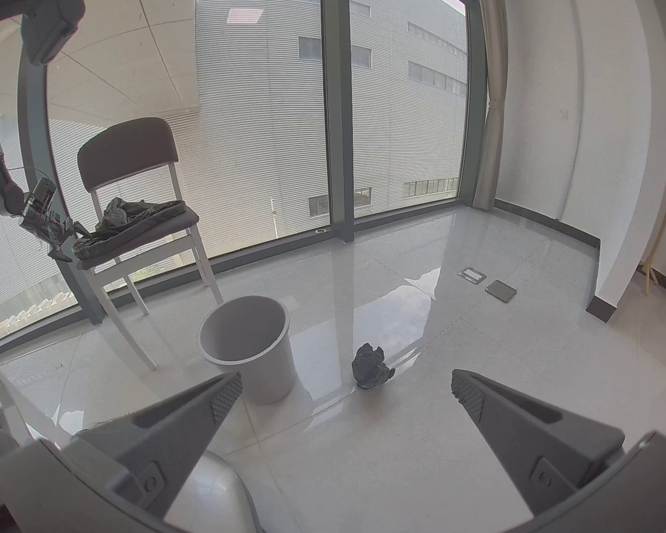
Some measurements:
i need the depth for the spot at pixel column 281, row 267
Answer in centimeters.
114.6 cm
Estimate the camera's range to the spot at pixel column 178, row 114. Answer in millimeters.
771 mm
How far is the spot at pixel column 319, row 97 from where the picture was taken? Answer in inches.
40.9 in
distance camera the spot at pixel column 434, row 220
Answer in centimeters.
162.9 cm
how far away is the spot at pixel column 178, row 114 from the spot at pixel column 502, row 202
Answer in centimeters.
263.0 cm
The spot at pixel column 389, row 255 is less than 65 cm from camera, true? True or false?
false
